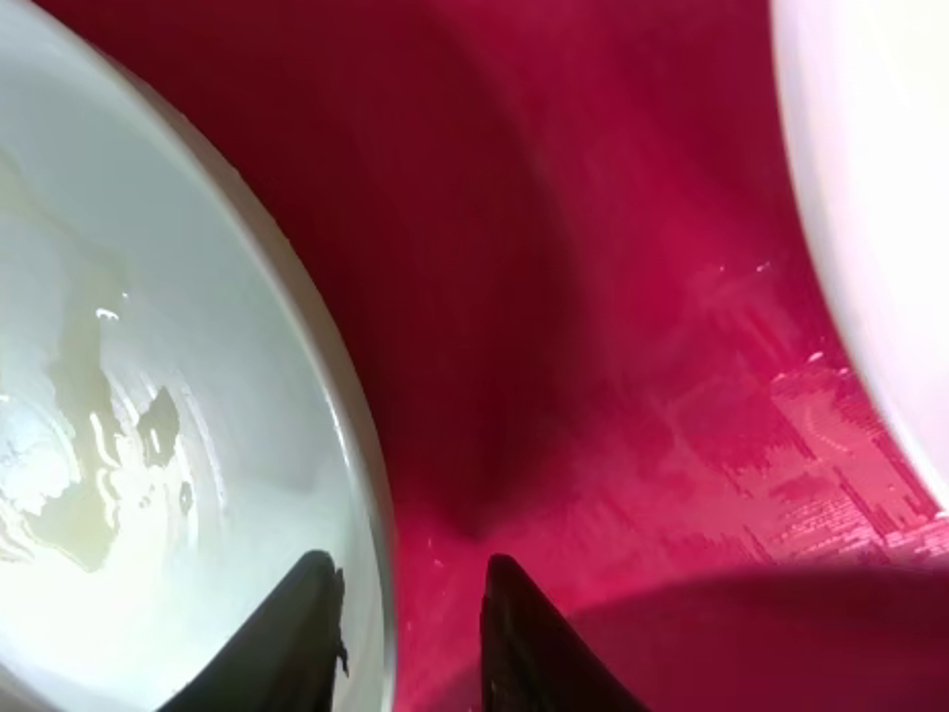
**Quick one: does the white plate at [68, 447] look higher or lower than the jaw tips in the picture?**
higher

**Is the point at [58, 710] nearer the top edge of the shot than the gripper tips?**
no

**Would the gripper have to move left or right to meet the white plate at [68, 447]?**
left

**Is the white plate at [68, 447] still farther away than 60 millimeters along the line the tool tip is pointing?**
no

